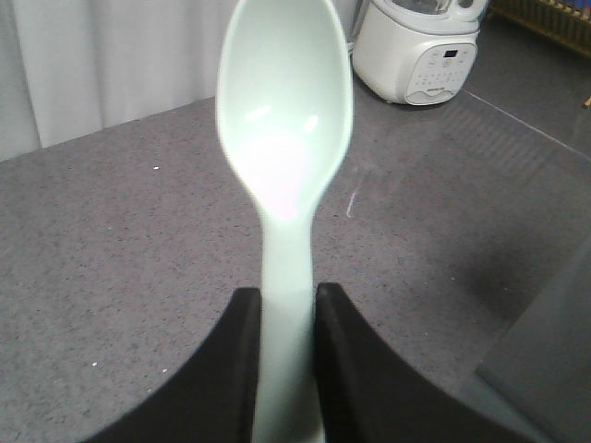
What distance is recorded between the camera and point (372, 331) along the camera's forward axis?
0.09 meters

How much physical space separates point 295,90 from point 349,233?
1.706 feet

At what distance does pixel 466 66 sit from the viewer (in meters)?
0.90

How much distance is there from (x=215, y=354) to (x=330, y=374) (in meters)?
0.03

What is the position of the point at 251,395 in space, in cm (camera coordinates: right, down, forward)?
(-0.6, 3.8, 8.9)

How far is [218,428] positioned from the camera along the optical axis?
0.06 meters

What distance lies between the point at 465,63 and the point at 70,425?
2.838 feet

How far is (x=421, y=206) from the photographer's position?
0.74 m

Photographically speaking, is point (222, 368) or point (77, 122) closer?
point (222, 368)

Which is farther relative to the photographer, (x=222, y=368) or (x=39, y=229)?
(x=39, y=229)

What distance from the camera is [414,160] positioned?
2.708 feet

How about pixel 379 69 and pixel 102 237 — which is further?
pixel 379 69

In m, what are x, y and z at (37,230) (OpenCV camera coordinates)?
(-0.318, 0.038, 0.596)

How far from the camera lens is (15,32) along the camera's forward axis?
1.939ft

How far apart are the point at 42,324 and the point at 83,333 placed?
46 mm

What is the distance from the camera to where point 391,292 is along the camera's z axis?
1.983 feet

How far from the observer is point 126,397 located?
46.5cm

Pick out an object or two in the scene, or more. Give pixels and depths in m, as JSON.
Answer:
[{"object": "white appliance", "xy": [421, 51], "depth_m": 0.837}, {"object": "spoon", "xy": [283, 110], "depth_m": 0.167}]
